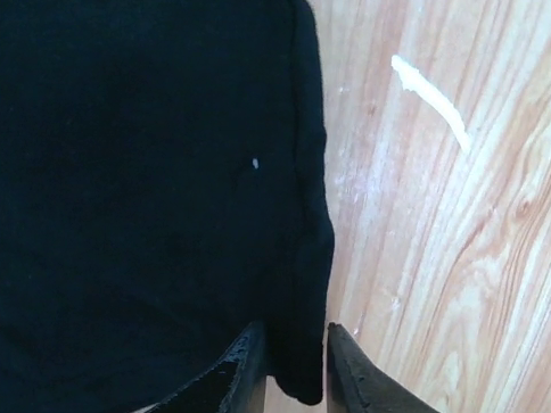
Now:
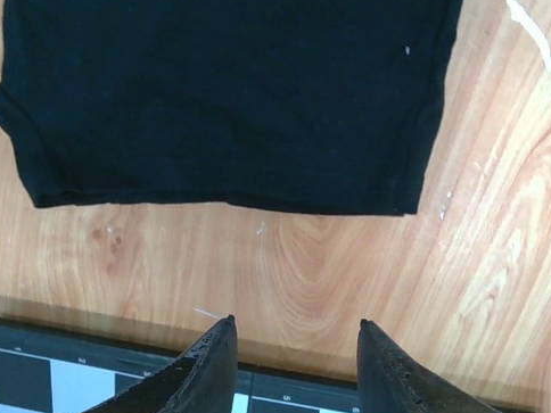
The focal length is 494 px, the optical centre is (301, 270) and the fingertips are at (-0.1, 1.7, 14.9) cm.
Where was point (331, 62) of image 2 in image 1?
[140, 198]
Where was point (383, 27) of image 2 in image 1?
[206, 135]
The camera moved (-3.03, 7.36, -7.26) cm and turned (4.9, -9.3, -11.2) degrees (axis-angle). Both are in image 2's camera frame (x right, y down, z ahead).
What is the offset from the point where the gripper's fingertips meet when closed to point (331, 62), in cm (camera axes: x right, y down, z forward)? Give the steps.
Same point in image 1: (140, 198)
Lens distortion: small
Corrected for the turn = (140, 198) rotated by (-4.9, 9.3, 11.2) degrees = (238, 222)
Shift in y = 222 - 62 = 160 px
Pixels from centre = 222 - 270 = -48 px
Depth = (focal length × move down - pixels from centre × move ahead) / shift = (494 × 7.36 - (-48) × (-7.26)) / 160 = (3635.84 - 348.48) / 160 = 3287.36 / 160 = 20.5 cm
Right of the camera = (x - centre x) × depth / focal length = (331 - 301) × 20.5 / 494 = 1.2 cm
Down from the camera = (y - centre y) × depth / focal length = (62 - 270) × 20.5 / 494 = -8.6 cm
Offset = (right, down, depth) - fingertips = (1.2, -8.6, 20.5) - (-0.1, 1.7, 14.9) = (1.3, -10.3, 5.6) cm
Between the fingers? no
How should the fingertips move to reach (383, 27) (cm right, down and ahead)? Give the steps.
Same point in image 1: (206, 135)
Lens distortion: small
Corrected for the turn = (206, 135) rotated by (-4.9, 9.3, 11.2) degrees = (311, 173)
Shift in y = 173 - 27 = 146 px
Pixels from centre = 173 - 270 = -97 px
Depth = (focal length × move down - pixels from centre × move ahead) / shift = (494 × 7.36 - (-97) × (-7.26)) / 146 = (3635.84 - 704.22) / 146 = 2931.62 / 146 = 20.1 cm
Right of the camera = (x - centre x) × depth / focal length = (383 - 301) × 20.1 / 494 = 3.3 cm
Down from the camera = (y - centre y) × depth / focal length = (27 - 270) × 20.1 / 494 = -9.9 cm
Offset = (right, down, depth) - fingertips = (3.3, -9.9, 20.1) - (-0.1, 1.7, 14.9) = (3.4, -11.6, 5.2) cm
Between the fingers? no
